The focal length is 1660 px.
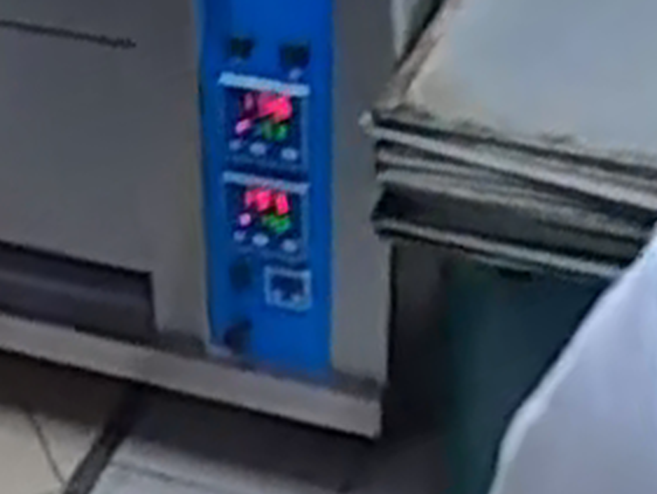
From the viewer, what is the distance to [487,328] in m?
2.135

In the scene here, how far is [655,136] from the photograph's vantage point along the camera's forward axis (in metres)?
1.581

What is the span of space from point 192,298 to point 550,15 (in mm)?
549

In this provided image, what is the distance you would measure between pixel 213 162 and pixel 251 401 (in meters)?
0.321

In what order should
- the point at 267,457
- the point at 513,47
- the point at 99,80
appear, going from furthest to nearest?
the point at 267,457
the point at 99,80
the point at 513,47

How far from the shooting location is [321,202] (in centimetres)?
178.8

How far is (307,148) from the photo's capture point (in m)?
1.737

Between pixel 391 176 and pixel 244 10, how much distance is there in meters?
0.234

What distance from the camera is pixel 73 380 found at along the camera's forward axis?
6.820 feet

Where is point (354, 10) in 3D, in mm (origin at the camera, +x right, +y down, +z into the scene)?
(25, -237, 1677)

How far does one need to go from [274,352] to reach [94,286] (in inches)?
9.53

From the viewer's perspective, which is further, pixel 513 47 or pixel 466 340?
pixel 466 340

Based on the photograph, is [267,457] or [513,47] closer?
[513,47]

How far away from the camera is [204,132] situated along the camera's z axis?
179.5 centimetres

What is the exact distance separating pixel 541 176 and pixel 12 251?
2.424 feet

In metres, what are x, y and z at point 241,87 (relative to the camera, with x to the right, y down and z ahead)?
(-0.089, -0.164, 1.713)

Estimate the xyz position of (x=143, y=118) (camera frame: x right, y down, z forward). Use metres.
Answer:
(-0.207, -0.144, 1.855)

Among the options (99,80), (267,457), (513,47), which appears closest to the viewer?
(513,47)

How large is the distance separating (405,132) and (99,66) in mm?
423

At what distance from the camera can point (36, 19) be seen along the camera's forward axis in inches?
70.73

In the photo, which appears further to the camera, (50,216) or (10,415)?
(10,415)

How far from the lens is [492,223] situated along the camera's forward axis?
1.562 metres

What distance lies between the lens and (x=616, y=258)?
154.7cm
